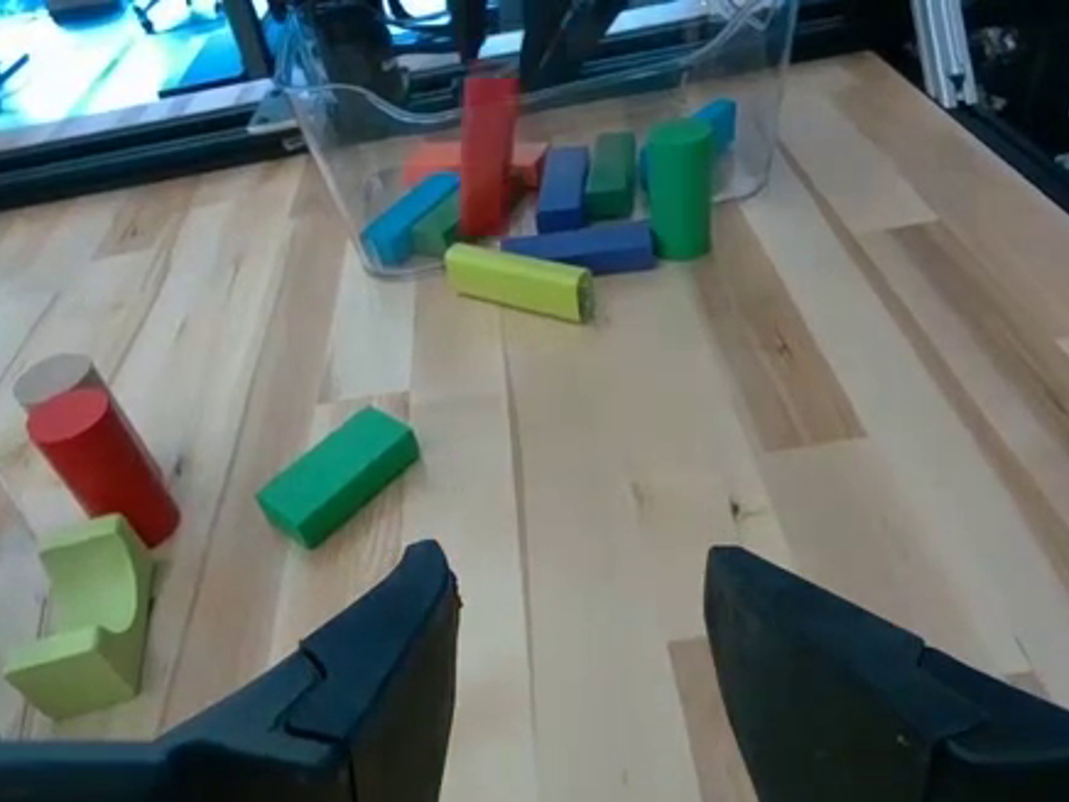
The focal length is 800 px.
> Taking the red cylinder as the fixed target, in which direction, right or left, must the green block at (334, 474) travel within the frame?
left
> In terms of width, is the red cylinder larger than 6.2 centimetres?
no
